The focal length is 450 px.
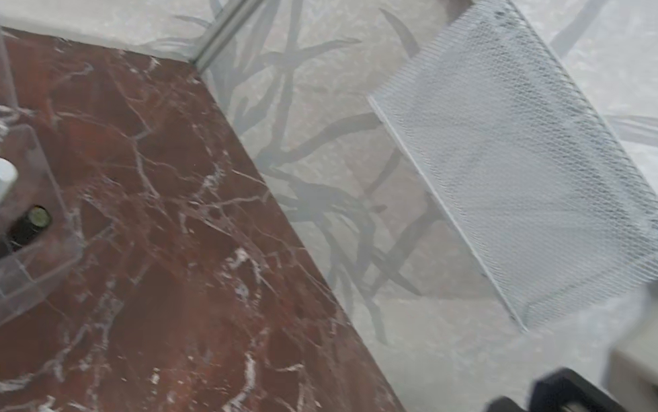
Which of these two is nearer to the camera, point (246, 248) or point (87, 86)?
point (87, 86)

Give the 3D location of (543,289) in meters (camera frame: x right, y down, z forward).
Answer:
(0.271, 0.108, 0.695)

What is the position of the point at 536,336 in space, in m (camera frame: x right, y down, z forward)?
(0.285, 0.181, 0.747)

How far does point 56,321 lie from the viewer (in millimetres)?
319

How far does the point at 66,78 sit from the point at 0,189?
0.27m

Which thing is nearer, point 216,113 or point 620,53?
point 620,53

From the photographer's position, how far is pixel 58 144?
42.3 cm

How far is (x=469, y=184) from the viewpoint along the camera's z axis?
27.34 inches

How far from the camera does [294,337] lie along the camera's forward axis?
59.3 cm

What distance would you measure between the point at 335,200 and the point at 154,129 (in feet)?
1.14

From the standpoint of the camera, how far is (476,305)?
76.7cm

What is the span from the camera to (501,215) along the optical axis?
69.3 centimetres

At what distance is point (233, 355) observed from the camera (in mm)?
475

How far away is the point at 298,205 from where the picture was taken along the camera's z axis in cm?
83.7

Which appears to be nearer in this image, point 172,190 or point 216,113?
point 172,190

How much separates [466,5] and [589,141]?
23.3 centimetres

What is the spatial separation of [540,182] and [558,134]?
0.06 m
